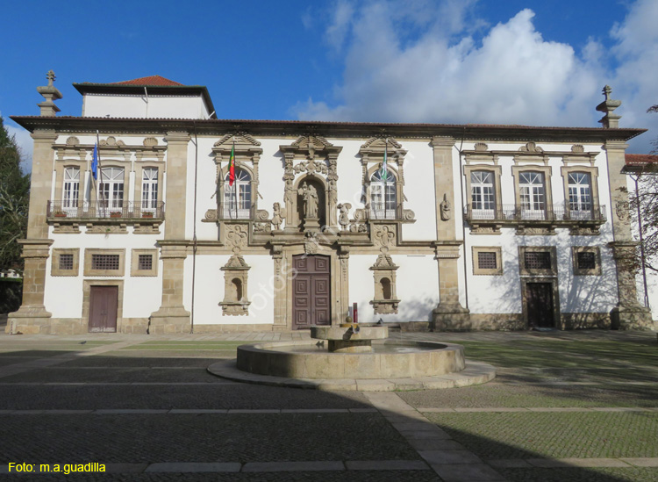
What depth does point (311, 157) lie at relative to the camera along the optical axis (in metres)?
22.4

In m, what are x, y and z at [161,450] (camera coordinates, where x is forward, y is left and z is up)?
(4.61, 1.70, -2.14)

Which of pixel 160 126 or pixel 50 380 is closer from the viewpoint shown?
pixel 50 380

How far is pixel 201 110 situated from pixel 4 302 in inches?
892

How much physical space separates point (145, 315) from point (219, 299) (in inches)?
137

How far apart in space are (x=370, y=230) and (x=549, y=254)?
362 inches

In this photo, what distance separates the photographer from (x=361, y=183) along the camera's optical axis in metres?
22.5

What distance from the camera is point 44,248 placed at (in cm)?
2097

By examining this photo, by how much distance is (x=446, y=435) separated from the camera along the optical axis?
5.22m

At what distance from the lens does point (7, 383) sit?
847 centimetres

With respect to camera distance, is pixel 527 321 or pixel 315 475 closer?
pixel 315 475

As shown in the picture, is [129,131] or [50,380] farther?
[129,131]

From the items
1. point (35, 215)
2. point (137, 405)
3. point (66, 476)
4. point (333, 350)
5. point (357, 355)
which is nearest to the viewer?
point (66, 476)

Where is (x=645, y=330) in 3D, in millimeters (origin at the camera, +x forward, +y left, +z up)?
(21641, -15157, -4288)

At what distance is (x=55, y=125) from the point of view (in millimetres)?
21844

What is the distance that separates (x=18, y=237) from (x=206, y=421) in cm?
3317

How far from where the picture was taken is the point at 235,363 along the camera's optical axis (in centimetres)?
1064

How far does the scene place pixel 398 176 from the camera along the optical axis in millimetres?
22734

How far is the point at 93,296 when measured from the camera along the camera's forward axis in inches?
829

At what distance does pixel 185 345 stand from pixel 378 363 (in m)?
9.66

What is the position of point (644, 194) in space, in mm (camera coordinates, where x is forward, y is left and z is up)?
(18016, -12583, 1855)

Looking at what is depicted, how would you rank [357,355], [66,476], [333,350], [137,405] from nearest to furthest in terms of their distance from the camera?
1. [66,476]
2. [137,405]
3. [357,355]
4. [333,350]

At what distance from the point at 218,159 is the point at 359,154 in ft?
22.9
